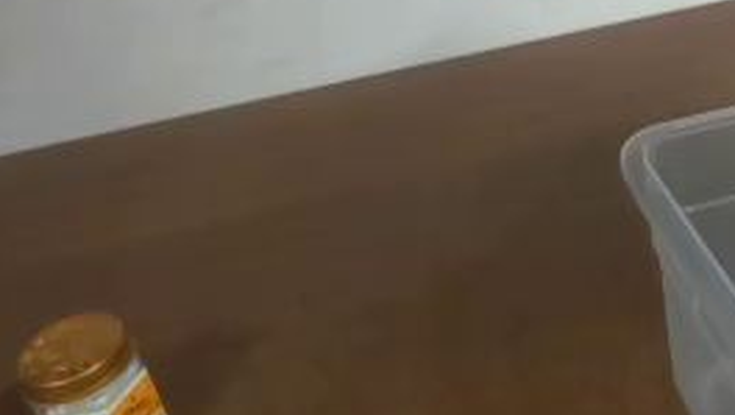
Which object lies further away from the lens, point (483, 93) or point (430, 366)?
Point (483, 93), by depth.
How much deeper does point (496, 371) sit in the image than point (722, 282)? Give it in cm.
About 13.4 centimetres further away.
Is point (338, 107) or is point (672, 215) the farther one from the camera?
Point (338, 107) is farther.
